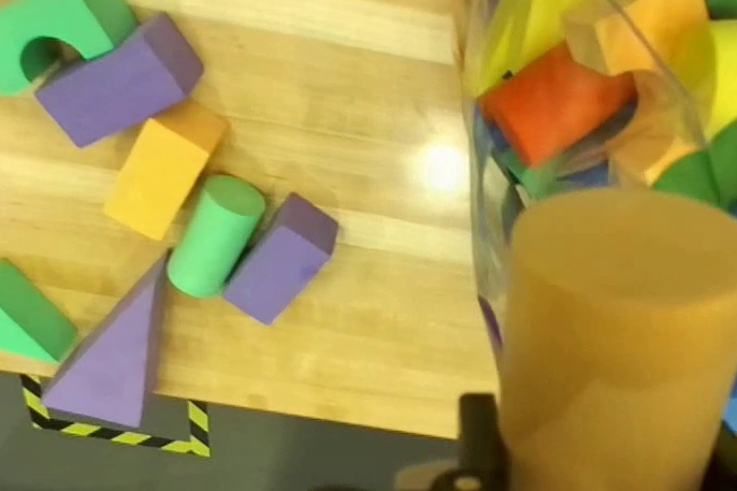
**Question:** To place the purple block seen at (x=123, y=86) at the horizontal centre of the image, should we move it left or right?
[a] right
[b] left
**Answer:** a

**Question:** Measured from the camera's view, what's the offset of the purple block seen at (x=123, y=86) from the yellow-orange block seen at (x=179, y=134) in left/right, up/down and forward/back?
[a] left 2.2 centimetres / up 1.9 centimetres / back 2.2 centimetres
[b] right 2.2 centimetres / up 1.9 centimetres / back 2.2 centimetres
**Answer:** a

